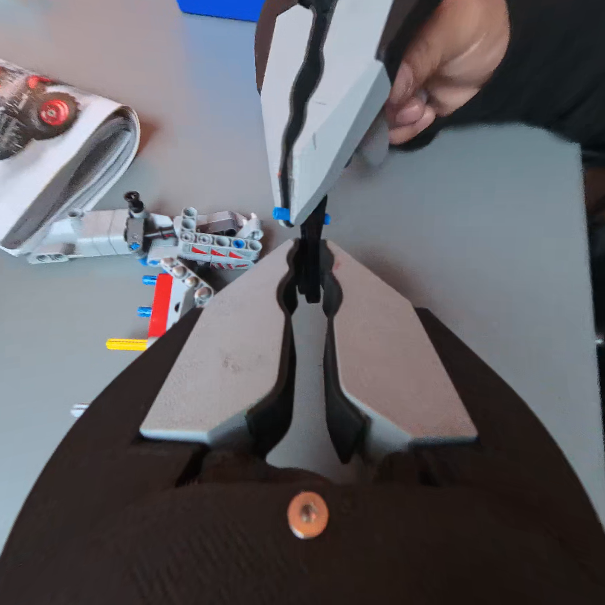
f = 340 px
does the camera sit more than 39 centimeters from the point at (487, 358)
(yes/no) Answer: no
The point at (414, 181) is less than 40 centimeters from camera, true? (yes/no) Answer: yes
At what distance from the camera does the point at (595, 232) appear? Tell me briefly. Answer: The point at (595, 232) has a depth from the camera of 30.8 centimeters.
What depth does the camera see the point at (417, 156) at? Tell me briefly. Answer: The point at (417, 156) is at a depth of 22.4 centimeters.
